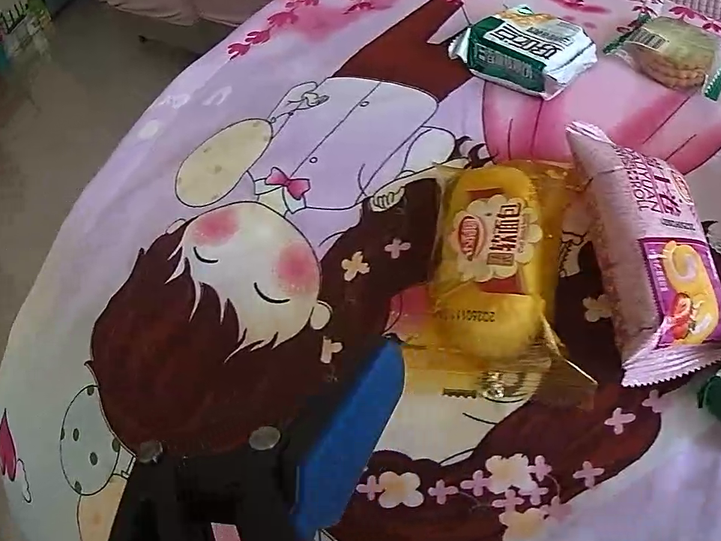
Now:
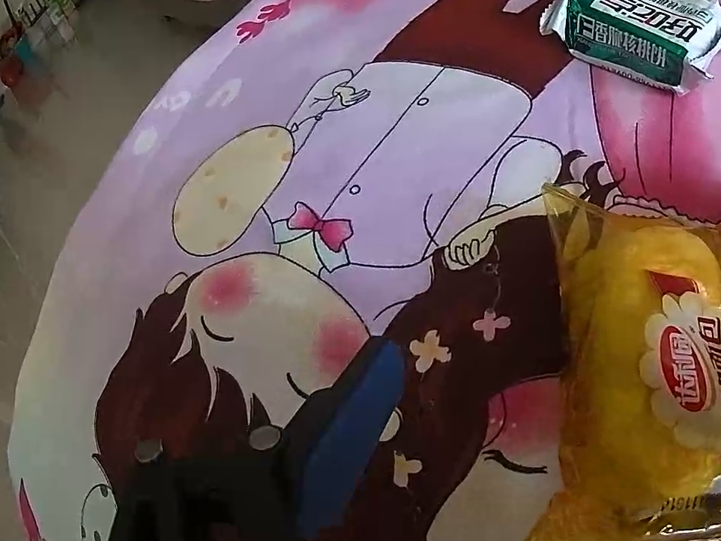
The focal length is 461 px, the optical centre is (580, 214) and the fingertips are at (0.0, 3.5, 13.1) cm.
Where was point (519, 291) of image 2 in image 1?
[417, 226]
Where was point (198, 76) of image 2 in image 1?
[196, 82]
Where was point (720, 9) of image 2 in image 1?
[584, 36]
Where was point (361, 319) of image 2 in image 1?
[310, 245]
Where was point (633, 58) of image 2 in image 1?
[512, 73]
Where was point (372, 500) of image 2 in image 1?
[303, 371]
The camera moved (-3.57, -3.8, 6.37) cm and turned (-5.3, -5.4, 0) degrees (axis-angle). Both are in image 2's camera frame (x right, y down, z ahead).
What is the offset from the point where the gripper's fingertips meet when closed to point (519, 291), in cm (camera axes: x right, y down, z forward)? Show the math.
In image 1: (417, 226)
Lens distortion: small
Corrected for the turn = (417, 226) rotated by (5.3, 5.4, 0) degrees = (464, 184)
Parallax in y = 184 - 291 = -107 px
Pixels from centre = 184 - 214 = -30 px
Depth = (focal length * move down - pixels from centre * move ahead) / parallax = (461 * (-3.8) - (-30) * 6.37) / (-107) = (-1751.8 - (-191.1)) / (-107) = -1560.7 / (-107) = 14.6 cm
Right of the camera = (x - centre x) * depth / focal length = (519 - 580) * 14.6 / 461 = -1.9 cm
Down from the camera = (y - centre y) * depth / focal length = (291 - 214) * 14.6 / 461 = 2.4 cm
Offset = (right, down, depth) - fingertips = (-1.9, 2.4, 14.6) - (0.0, 3.5, 13.1) = (-1.9, -1.1, 1.5) cm
Between the fingers? no
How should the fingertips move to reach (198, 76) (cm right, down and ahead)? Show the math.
In image 1: (196, 82)
Lens distortion: too large to triangulate
Depth by eye ≈ 18.6 cm
Right of the camera ≈ -21.7 cm
Down from the camera ≈ -7.9 cm
Offset = (right, down, depth) - fingertips = (-21.7, -7.9, 18.6) - (0.0, 3.5, 13.1) = (-21.7, -11.4, 5.5) cm
Between the fingers? no
